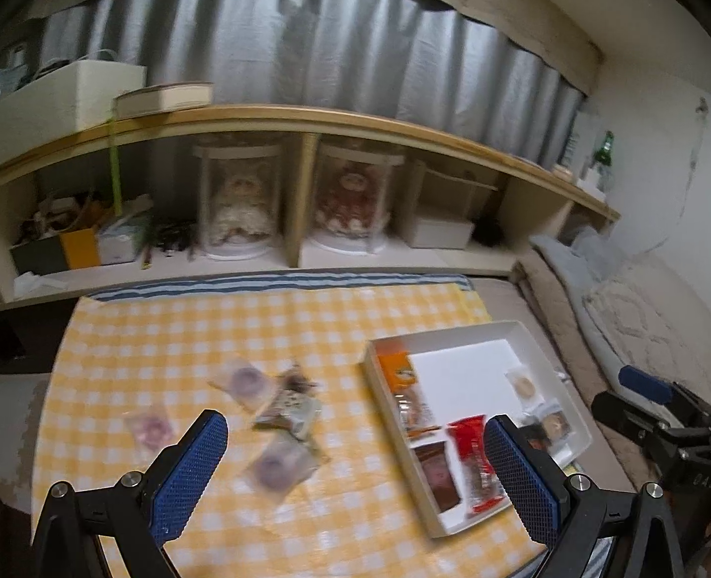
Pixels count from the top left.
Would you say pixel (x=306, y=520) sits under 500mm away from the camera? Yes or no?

yes

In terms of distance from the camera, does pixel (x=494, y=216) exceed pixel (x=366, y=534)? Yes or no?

yes

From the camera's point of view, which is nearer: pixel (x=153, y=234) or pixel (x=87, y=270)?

pixel (x=87, y=270)

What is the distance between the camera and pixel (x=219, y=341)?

around 415mm

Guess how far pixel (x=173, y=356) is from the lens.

around 376mm

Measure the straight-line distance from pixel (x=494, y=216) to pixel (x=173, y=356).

around 973mm

